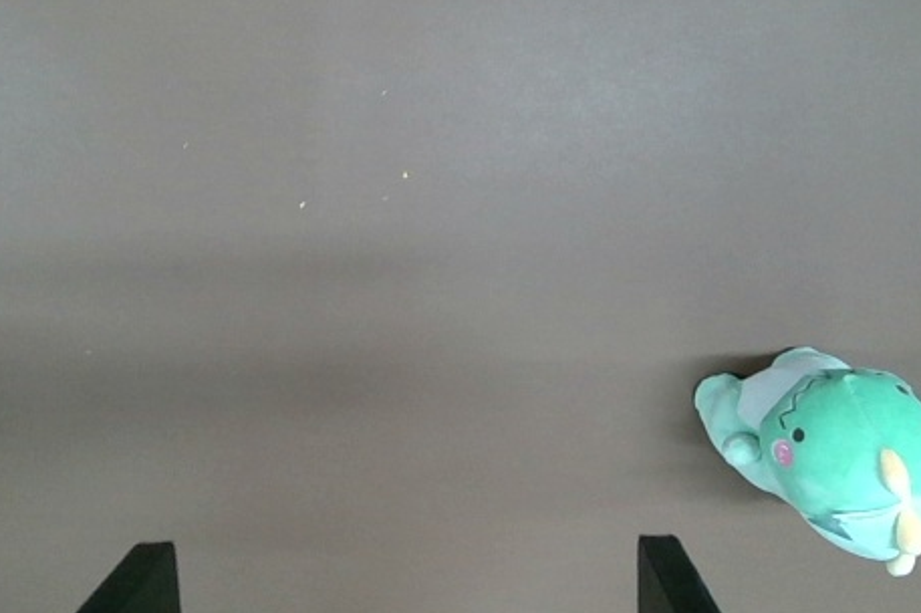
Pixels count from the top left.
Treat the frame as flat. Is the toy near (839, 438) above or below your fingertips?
above
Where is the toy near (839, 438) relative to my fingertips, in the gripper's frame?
right: 23.0 cm, down: 6.9 cm and forward: 27.0 cm
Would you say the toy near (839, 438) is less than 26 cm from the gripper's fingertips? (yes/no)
no
